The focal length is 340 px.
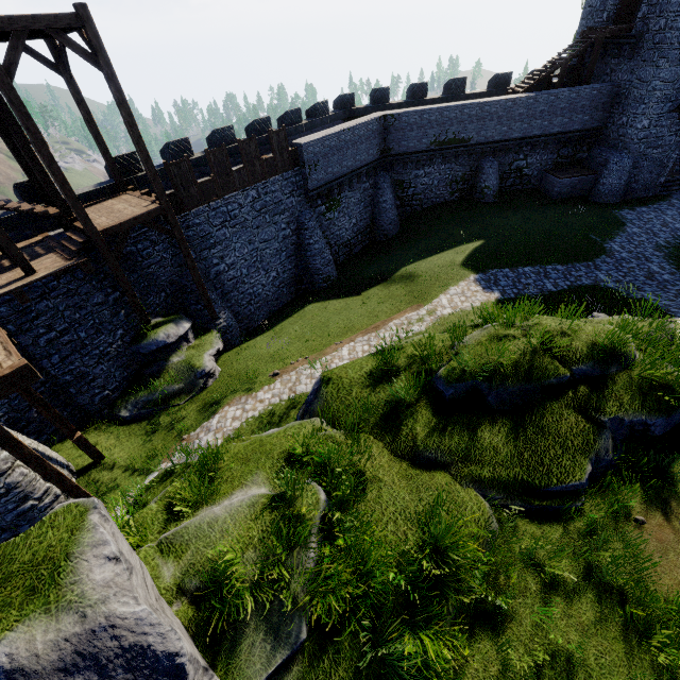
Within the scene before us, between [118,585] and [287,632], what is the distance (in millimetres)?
2440

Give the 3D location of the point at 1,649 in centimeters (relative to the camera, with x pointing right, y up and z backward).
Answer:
(-280, -256, -281)

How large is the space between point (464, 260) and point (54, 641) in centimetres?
2186

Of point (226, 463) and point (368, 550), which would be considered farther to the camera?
point (226, 463)

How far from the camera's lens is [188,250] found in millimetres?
15562

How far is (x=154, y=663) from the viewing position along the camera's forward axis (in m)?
3.37

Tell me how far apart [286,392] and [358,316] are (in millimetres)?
7251

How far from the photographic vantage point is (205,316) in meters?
17.9

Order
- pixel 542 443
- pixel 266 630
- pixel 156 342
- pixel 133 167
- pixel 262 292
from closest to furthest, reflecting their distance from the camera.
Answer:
pixel 266 630 → pixel 542 443 → pixel 156 342 → pixel 133 167 → pixel 262 292

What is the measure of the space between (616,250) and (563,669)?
872 inches

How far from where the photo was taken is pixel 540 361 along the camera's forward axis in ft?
22.8

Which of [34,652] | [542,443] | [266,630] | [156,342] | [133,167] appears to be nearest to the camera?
[34,652]

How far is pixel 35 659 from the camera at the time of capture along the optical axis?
289 cm

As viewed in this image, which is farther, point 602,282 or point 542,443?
point 602,282

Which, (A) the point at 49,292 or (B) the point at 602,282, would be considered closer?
(A) the point at 49,292

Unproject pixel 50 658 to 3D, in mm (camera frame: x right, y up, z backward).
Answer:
(-2503, -2751, -2939)

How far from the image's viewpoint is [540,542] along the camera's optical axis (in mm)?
5750

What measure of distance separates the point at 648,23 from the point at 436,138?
13710 millimetres

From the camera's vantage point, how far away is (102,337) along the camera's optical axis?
1393 centimetres

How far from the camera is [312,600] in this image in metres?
4.91

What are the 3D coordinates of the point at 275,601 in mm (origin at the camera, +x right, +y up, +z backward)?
(-883, -3599, -4672)

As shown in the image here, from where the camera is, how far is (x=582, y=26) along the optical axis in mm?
26047

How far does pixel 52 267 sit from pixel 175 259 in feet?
16.5
